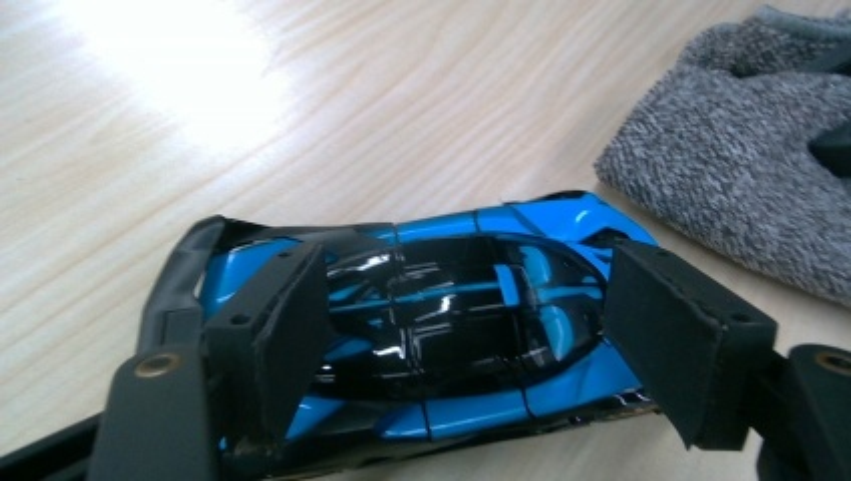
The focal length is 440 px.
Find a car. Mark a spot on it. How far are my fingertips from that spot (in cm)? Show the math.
Where the fingertips would meet: pixel (462, 269), depth ~ 11.4 cm
Car: pixel (470, 359), depth ~ 10.7 cm
Ahead = object depth - fingertip depth = 10.7 - 11.4 = -0.7 cm
Right of the fingertips ~ 0.1 cm
Down from the fingertips ~ 2.2 cm
Distance = sqrt(ahead**2 + right**2 + down**2) = sqrt((-0.7)**2 + 0.1**2 + 2.2**2) = 2.3 cm
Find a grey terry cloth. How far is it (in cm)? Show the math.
Position in the image: (707, 157)
Opposite edges: (603, 157), (811, 157)
Size in pixels = 811 - 603 = 208 px
Real size ~ 7.1 cm
Distance = focal length * real size / size in pixels = 440 * 7.1 / 208 = 15.0 cm
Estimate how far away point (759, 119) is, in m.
0.150
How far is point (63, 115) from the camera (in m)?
0.181
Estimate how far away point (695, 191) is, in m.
0.147
